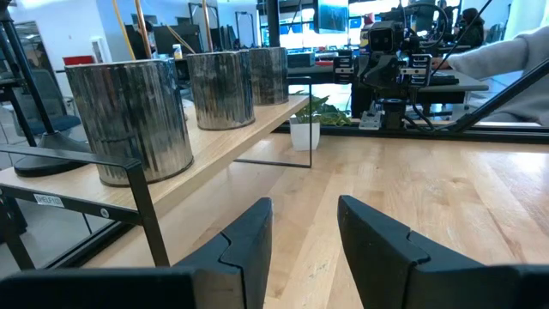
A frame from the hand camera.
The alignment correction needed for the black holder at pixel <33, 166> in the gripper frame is 22.2 centimetres to the left and 3.4 centimetres down.
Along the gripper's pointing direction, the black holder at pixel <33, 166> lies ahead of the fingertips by 12.4 centimetres.
